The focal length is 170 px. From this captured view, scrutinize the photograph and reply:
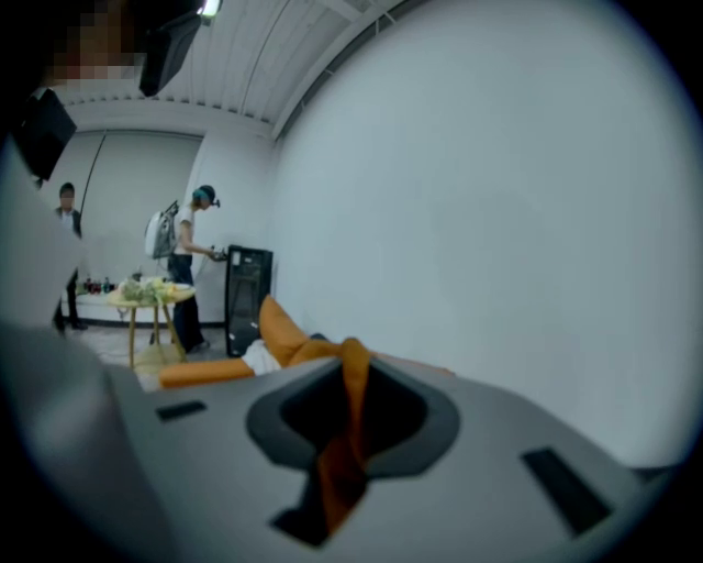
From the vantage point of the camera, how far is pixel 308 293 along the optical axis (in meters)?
0.85

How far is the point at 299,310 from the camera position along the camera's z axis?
36.59 inches

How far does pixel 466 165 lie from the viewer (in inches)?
11.55

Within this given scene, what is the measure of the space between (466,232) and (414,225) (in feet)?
0.44

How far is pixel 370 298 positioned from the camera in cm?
51.1

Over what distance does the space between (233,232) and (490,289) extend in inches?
97.27

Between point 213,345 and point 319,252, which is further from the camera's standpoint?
point 213,345

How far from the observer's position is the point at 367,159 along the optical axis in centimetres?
55.6

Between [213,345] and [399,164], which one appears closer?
[399,164]

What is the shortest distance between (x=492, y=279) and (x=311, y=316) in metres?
0.75

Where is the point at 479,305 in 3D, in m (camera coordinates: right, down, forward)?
(0.248, 0.056, 0.277)

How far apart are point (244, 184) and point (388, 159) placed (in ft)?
7.28

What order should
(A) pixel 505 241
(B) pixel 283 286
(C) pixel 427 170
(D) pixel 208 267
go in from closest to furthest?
(A) pixel 505 241 → (C) pixel 427 170 → (B) pixel 283 286 → (D) pixel 208 267

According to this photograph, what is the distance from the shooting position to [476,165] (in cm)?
27.6

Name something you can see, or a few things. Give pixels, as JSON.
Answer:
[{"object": "person", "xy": [183, 267]}]

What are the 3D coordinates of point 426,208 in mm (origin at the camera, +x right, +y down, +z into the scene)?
(184, -172, 377)

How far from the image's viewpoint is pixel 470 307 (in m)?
0.29

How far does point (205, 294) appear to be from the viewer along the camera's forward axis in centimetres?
170.4
